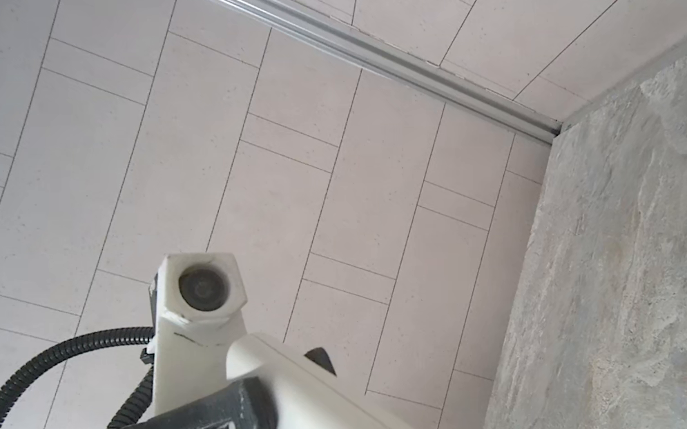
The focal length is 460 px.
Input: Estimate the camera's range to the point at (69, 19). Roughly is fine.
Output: 29 inches.
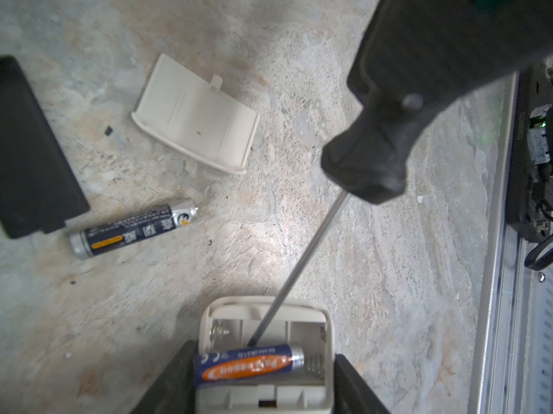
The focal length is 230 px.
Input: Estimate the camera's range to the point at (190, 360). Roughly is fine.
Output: 3 inches.
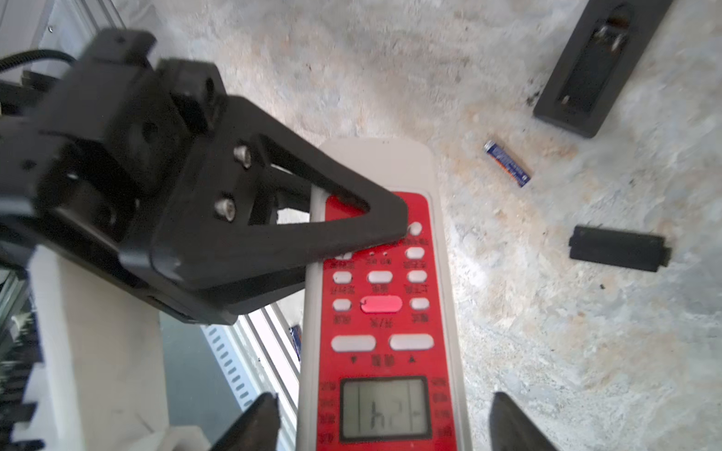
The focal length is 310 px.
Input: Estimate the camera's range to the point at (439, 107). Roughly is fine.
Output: 10 inches.
